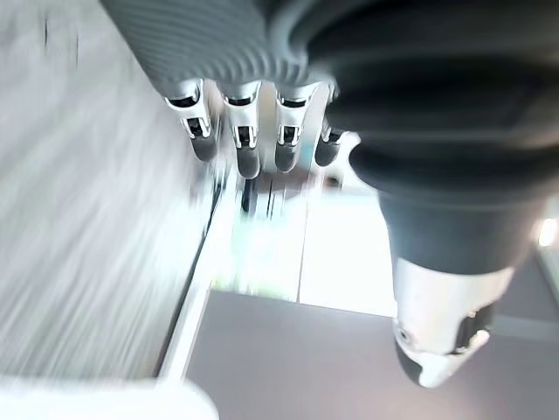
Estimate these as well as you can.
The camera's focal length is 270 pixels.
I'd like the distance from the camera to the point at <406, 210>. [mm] 105
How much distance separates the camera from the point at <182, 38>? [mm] 71
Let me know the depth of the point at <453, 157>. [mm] 83
